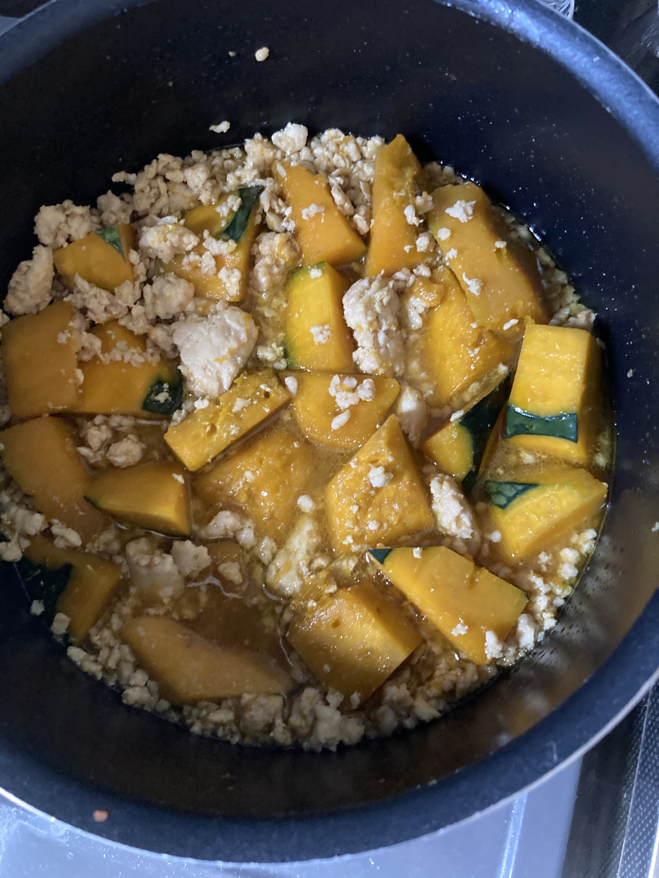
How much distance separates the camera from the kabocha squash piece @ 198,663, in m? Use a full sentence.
The camera sees the kabocha squash piece @ 198,663 at a depth of 0.287 metres.
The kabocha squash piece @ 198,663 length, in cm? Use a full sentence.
Judging from the image, the kabocha squash piece @ 198,663 is about 5.0 centimetres long.
